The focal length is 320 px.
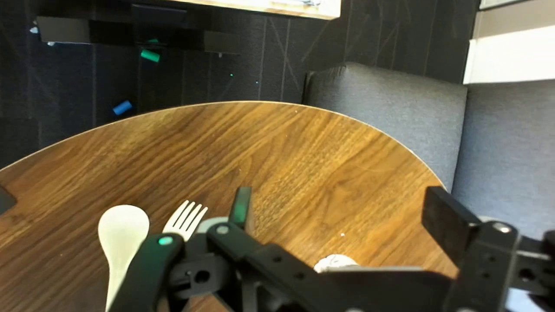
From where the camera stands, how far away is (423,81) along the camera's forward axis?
124.9 centimetres

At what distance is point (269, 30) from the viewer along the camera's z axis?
1291mm

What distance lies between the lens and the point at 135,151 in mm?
262

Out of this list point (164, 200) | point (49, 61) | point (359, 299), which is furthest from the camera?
point (49, 61)

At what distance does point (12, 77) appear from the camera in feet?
3.305

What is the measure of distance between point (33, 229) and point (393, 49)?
5.208 feet

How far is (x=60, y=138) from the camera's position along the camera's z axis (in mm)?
1084

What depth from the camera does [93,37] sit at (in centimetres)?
103.8

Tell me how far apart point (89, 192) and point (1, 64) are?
3.523 feet

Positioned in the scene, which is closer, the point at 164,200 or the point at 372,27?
the point at 164,200

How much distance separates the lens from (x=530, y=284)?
113 millimetres

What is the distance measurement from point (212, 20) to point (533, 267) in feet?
4.163

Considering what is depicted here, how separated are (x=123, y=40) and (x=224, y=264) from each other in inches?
46.36

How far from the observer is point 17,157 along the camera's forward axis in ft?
3.456

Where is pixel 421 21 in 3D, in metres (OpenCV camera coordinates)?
(0.687, -0.666, 1.537)

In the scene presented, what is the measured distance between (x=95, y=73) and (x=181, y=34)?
32.2cm

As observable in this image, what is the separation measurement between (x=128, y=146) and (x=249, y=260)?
0.207 metres

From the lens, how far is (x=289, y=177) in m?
0.325

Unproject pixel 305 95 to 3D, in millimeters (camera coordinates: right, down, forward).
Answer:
(111, -272, 1380)

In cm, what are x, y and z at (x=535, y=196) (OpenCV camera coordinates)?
(84.1, 12.5, 104.5)

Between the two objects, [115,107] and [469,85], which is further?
[469,85]

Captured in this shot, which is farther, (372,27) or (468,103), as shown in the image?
(372,27)

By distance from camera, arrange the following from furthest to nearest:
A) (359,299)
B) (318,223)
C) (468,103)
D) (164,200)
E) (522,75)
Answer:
(522,75) → (468,103) → (318,223) → (164,200) → (359,299)
